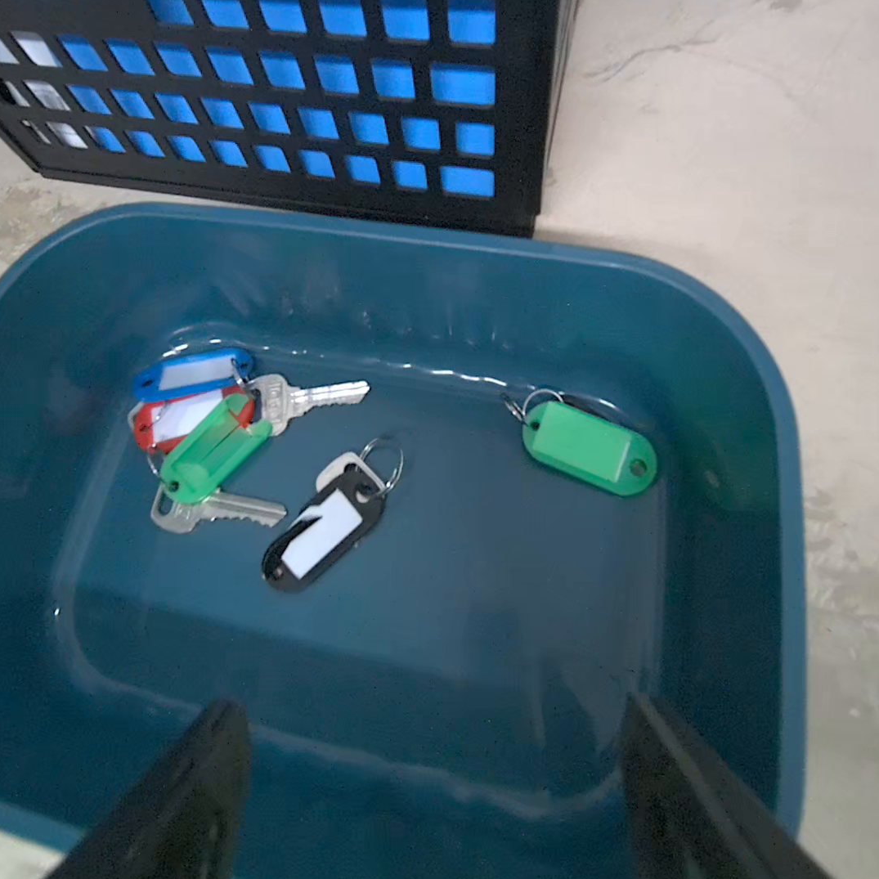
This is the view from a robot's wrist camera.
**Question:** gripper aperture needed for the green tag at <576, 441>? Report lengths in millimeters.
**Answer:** about 23 millimeters

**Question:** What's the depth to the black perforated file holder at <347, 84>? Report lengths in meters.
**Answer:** about 0.199 meters

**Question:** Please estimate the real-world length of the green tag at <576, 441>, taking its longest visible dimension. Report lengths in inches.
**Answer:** about 2.0 inches

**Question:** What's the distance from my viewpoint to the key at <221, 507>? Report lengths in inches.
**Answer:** about 8.5 inches

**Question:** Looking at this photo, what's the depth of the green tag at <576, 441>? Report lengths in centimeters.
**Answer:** about 20.5 centimeters

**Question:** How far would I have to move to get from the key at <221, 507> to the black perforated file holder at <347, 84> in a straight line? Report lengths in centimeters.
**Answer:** about 15.4 centimeters

